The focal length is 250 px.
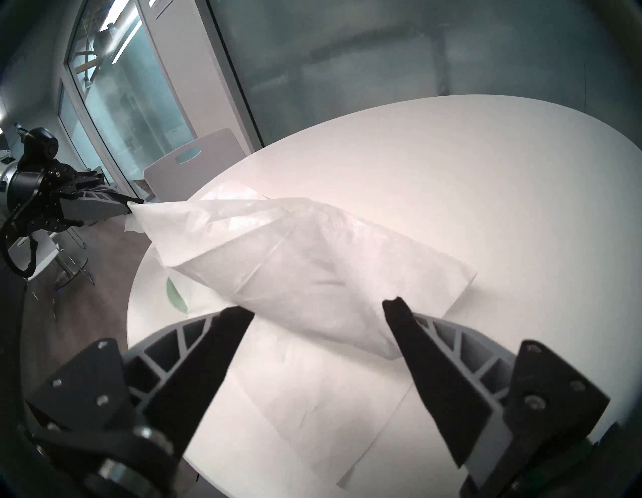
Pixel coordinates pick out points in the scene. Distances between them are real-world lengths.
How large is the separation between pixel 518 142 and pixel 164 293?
568mm

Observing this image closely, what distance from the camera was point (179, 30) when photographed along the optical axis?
1007 mm

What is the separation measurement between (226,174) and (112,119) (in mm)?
3080

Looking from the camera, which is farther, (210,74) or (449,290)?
(210,74)

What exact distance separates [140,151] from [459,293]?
3363 millimetres

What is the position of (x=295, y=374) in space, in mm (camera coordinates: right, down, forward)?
(-15, 90, 165)

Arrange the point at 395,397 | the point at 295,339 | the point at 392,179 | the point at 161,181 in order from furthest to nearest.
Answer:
the point at 161,181
the point at 392,179
the point at 295,339
the point at 395,397

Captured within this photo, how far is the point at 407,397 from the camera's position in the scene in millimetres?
133

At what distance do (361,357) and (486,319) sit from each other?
0.091 metres

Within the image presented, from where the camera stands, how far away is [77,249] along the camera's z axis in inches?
126.19

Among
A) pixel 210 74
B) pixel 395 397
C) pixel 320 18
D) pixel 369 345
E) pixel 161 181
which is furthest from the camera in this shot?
pixel 210 74

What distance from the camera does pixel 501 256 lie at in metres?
0.192

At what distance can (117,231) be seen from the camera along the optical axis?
314.5cm

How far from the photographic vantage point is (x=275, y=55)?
0.974 meters

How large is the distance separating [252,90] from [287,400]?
4.550ft

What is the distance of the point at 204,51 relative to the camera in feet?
3.378

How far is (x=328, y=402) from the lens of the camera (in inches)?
5.70

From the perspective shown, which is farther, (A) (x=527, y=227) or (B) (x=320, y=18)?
(B) (x=320, y=18)

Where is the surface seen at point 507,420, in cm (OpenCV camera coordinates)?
(4.7, 4.3, 4.8)

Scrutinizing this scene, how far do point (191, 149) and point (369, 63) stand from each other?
81.8 centimetres

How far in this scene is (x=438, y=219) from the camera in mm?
252

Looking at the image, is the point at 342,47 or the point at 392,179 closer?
the point at 392,179

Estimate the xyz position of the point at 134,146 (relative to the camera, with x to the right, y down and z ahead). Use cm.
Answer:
(-211.2, -114.9, 251.2)
